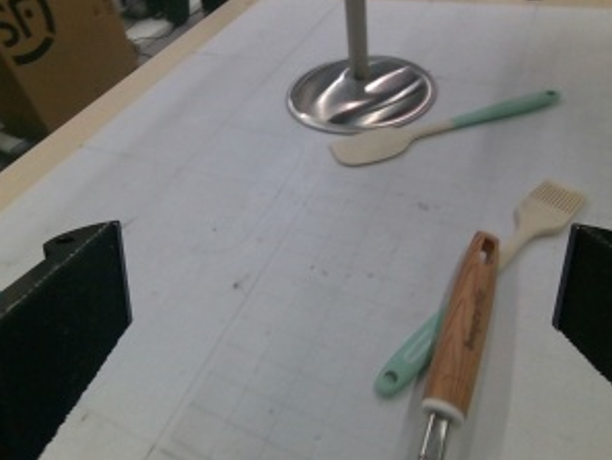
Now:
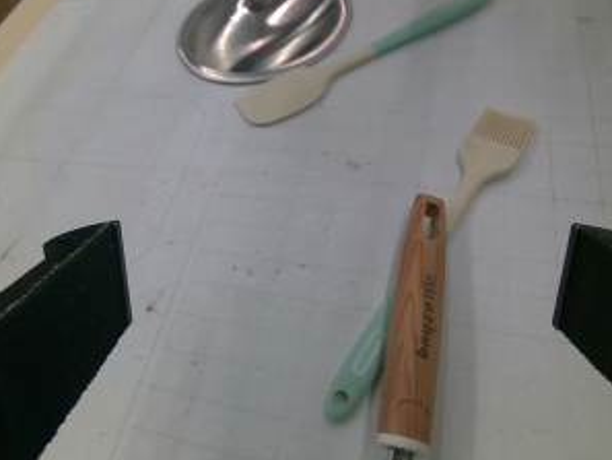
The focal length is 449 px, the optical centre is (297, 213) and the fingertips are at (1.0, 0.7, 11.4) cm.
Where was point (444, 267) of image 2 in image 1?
[493, 291]
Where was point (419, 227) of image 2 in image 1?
[476, 254]
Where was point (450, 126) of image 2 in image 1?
[511, 189]
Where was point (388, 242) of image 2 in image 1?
[446, 268]
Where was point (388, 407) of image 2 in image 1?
[434, 380]
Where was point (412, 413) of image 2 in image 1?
[454, 386]
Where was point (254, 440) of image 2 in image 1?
[310, 399]
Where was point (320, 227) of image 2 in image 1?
[389, 249]
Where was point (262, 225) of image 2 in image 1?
[340, 239]
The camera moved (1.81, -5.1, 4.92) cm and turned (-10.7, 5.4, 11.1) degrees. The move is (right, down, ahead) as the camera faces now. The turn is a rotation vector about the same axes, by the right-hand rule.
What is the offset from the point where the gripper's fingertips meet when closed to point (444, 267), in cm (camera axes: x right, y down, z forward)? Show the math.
Same point in image 1: (493, 291)
Lens distortion: small
Without the rotation = (493, 291) rotated by (10.7, -5.4, -11.1) degrees = (446, 172)
Disparity in y = 172 − 267 = -95 px
Pixels from centre = 172 − 213 = -41 px
Depth = (focal length × move down − pixels from centre × move ahead) / disparity = (449 × (-5.1) − (-41) × 4.92) / (-95) = (-2289.9 − (-201.72)) / (-95) = -2088.18 / (-95) = 22.0 cm
Right of the camera = (x − centre x) × depth / focal length = (444 − 297) × 22.0 / 449 = 7.2 cm
Down from the camera = (y − centre y) × depth / focal length = (267 − 213) × 22.0 / 449 = 2.6 cm
Offset = (right, down, depth) − fingertips = (7.2, 2.6, 22.0) − (1.0, 0.7, 11.4) = (6.2, 1.9, 10.6) cm
Would the fingertips close on that exact spot? no
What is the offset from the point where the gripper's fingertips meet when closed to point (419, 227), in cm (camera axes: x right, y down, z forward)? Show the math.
Same point in image 1: (476, 254)
Lens distortion: small
Without the rotation = (476, 254) rotated by (10.7, -5.4, -11.1) degrees = (426, 140)
Disparity in y = 140 − 227 = -87 px
Pixels from centre = 140 − 213 = -73 px
Depth = (focal length × move down − pixels from centre × move ahead) / disparity = (449 × (-5.1) − (-73) × 4.92) / (-87) = (-2289.9 − (-359.16)) / (-87) = -1930.74 / (-87) = 22.2 cm
Right of the camera = (x − centre x) × depth / focal length = (419 − 297) × 22.2 / 449 = 6.0 cm
Down from the camera = (y − centre y) × depth / focal length = (227 − 213) × 22.2 / 449 = 0.7 cm
Offset = (right, down, depth) − fingertips = (6.0, 0.7, 22.2) − (1.0, 0.7, 11.4) = (5.0, 0.0, 10.8) cm
Would the fingertips close on that exact spot? no
